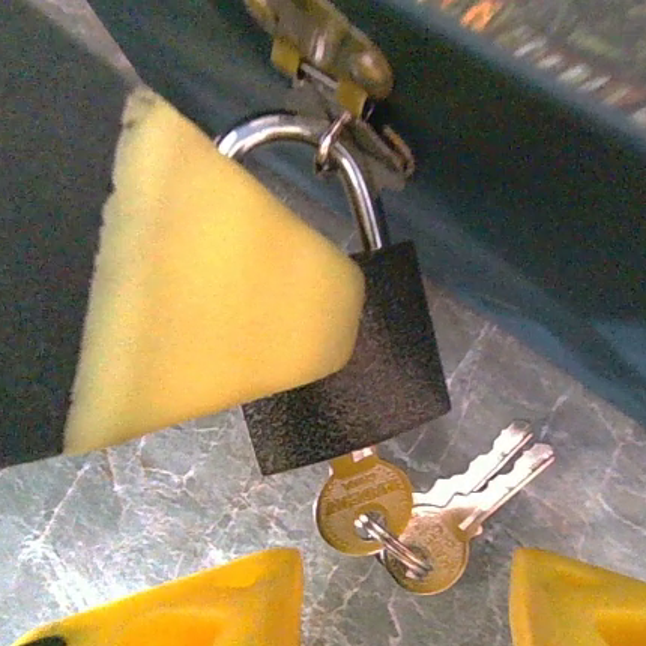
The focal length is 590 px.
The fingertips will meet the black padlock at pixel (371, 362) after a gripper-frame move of 0.6 centimeters to the left, 3.3 centimeters up and 1.1 centimeters forward.
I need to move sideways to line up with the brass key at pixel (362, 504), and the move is 0.8 centimeters to the left.
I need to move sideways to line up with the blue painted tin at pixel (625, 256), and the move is 2.6 centimeters to the right.
